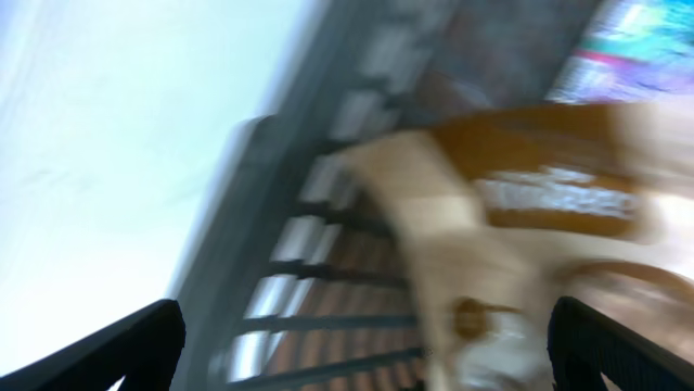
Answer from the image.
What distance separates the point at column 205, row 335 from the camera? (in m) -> It's 0.172 m away.
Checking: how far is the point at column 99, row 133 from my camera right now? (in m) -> Looks like 0.267 m.
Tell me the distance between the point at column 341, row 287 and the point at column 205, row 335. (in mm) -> I get 84 mm.
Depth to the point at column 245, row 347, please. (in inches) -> Looks like 7.5 in.
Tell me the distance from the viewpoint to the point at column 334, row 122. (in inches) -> About 6.8 in from the camera.
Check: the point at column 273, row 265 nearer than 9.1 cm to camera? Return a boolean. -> false
